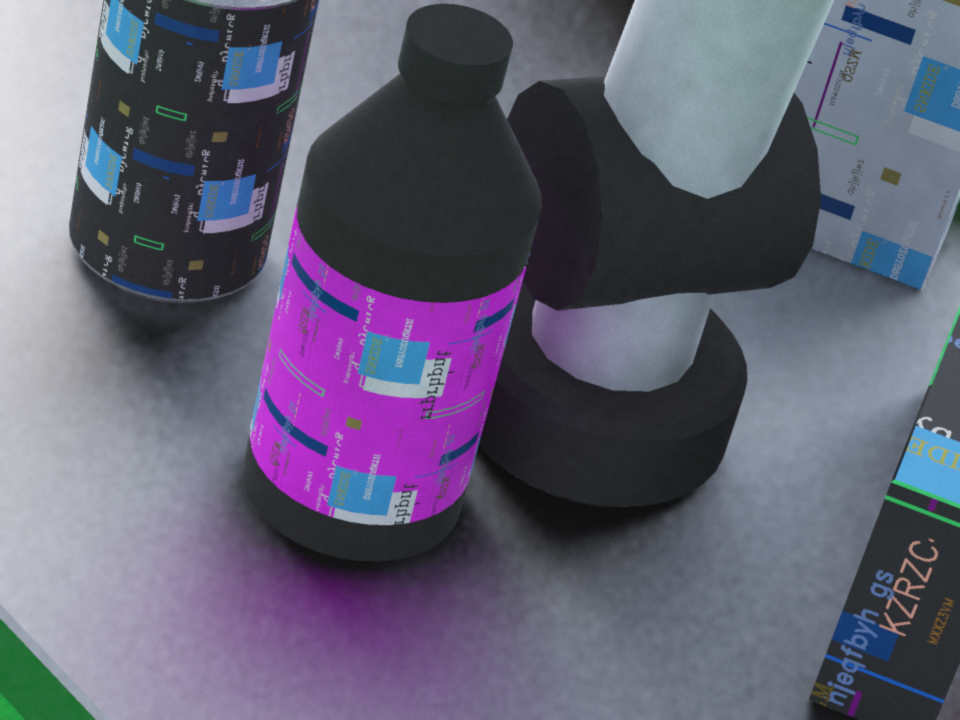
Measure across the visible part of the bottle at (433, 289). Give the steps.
Physical span ≈ 6.7 cm
Edge pixels: (287, 253), (514, 309)
Apparent span = √((514 - 287)² + (309 - 253)²) = 234 px
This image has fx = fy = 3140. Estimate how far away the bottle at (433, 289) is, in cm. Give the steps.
Depth = focal length × physical span / apparent span = 3140 × 6.7 / 234 = 89.9 cm
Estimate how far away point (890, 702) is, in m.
0.92
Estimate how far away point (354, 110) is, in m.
0.89
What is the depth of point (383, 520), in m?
0.93
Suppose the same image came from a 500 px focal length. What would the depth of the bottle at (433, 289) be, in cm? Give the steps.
Depth = focal length × physical span / apparent span = 500 × 6.7 / 234 = 14.3 cm
